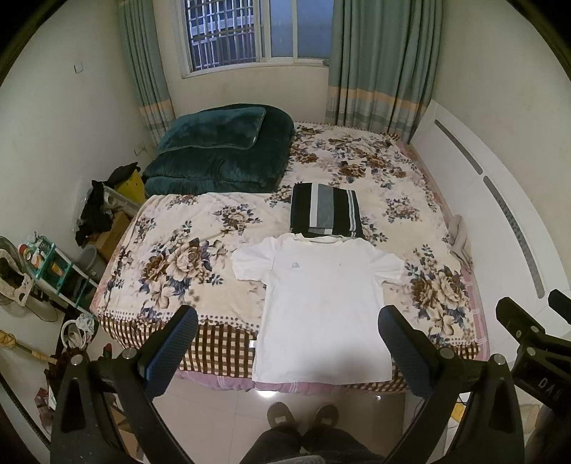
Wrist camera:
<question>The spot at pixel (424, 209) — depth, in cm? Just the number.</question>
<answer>52.6</answer>
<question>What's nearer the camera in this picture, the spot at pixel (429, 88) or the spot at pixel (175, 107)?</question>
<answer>spot at pixel (429, 88)</answer>
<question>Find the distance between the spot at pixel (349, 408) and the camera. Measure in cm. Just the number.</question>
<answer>53.7</answer>
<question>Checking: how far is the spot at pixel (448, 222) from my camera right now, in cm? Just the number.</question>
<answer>49.7</answer>
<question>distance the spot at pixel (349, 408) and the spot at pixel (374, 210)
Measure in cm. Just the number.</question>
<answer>62.6</answer>
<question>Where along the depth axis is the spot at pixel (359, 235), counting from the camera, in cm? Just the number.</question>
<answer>48.4</answer>
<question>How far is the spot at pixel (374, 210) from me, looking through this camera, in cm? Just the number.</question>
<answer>53.1</answer>
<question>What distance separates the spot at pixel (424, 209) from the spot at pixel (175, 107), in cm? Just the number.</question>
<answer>100.7</answer>
